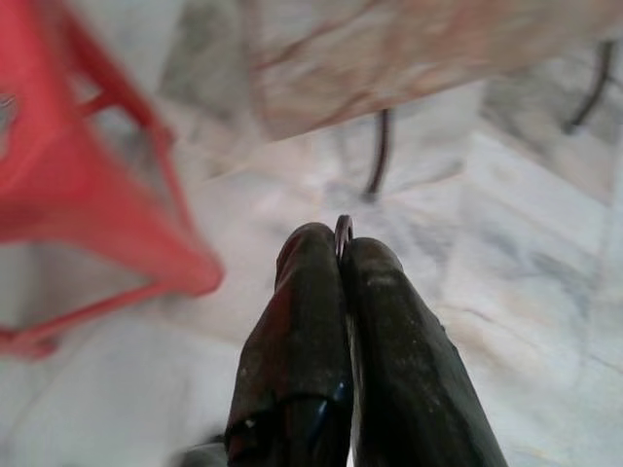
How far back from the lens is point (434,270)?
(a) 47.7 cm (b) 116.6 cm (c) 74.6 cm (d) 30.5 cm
c

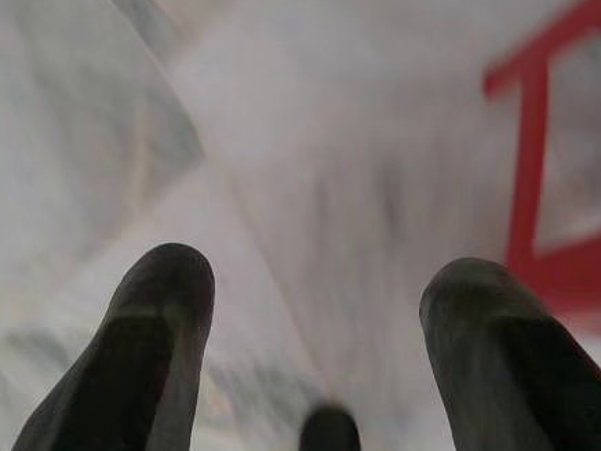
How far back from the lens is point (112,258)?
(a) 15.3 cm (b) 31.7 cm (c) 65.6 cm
c

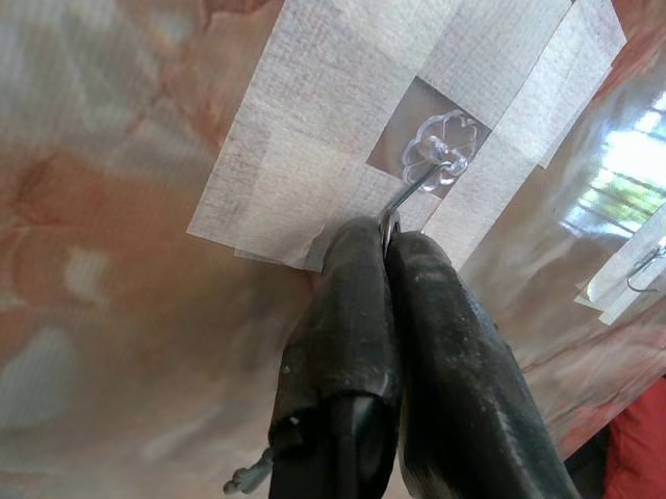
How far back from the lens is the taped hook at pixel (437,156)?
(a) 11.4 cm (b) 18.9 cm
a

